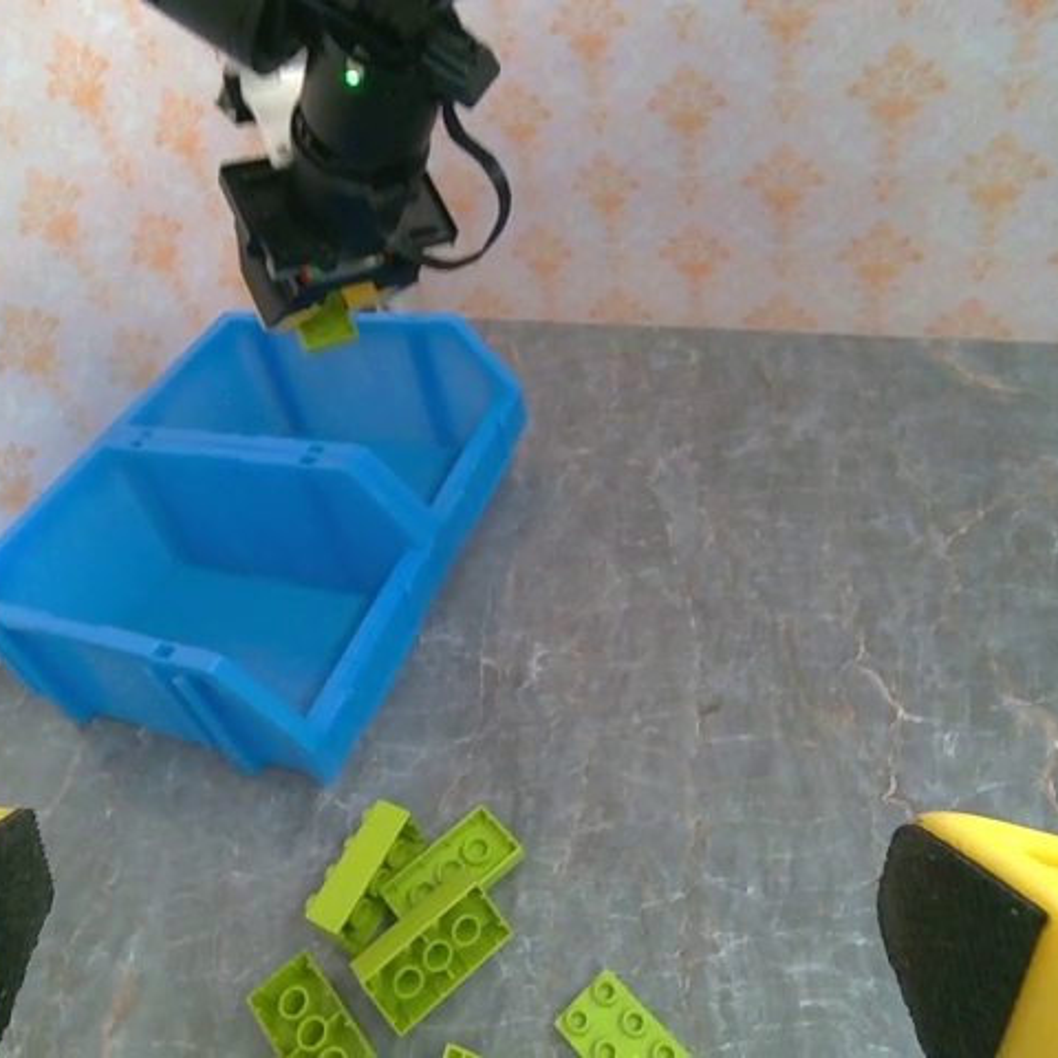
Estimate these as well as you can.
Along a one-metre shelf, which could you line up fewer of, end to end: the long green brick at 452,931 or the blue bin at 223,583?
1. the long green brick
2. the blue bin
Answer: 2
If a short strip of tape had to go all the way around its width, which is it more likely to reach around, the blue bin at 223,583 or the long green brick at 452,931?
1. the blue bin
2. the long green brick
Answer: 2
